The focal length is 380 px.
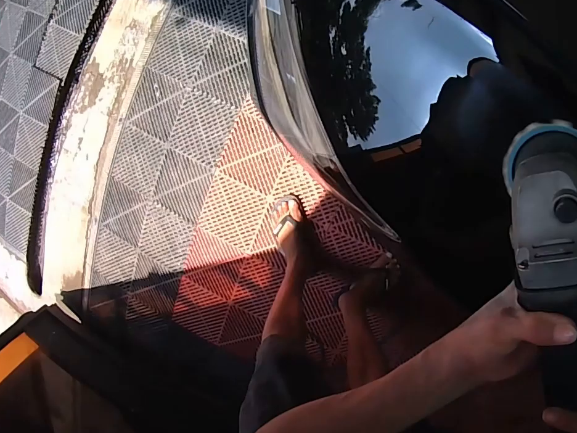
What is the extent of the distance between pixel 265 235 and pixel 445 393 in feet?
3.110

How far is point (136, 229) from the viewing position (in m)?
1.324

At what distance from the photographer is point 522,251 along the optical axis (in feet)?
0.678

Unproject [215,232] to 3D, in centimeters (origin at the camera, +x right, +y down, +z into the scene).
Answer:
(-24.3, 5.2, 124.0)

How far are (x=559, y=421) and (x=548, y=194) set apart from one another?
0.192 meters

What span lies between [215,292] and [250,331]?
0.180m

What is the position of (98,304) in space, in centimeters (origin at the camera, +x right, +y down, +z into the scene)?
(-85.5, 36.6, 147.1)

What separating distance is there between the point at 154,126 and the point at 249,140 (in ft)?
1.200

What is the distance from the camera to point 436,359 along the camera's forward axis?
0.280m

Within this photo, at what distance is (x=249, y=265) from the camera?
1.239 m

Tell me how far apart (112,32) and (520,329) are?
1500 mm

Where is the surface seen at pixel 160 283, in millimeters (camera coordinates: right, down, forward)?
(-492, 242, 1353)

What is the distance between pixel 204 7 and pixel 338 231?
2.788 ft

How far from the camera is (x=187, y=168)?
120.9cm

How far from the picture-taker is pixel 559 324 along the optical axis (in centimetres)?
18.7

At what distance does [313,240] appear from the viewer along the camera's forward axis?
3.751 feet

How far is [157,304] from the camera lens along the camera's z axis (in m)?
1.381

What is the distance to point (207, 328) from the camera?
1.349 m
